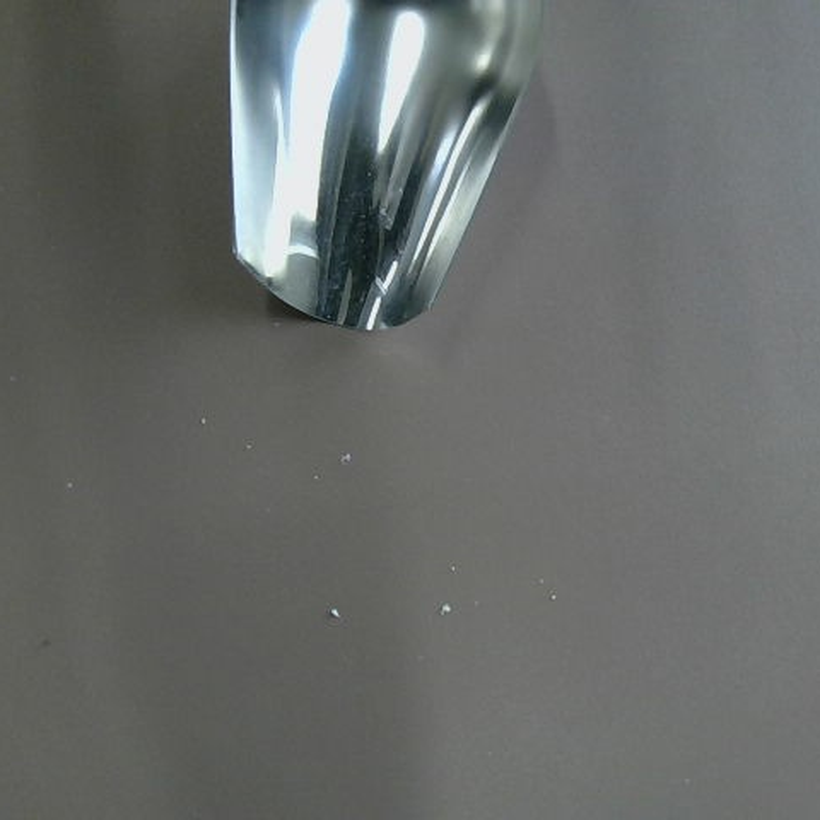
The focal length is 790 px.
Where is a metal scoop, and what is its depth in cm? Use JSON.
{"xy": [374, 103], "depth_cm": 26.0}
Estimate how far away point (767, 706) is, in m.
0.276
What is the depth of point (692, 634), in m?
0.277
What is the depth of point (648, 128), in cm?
27.8
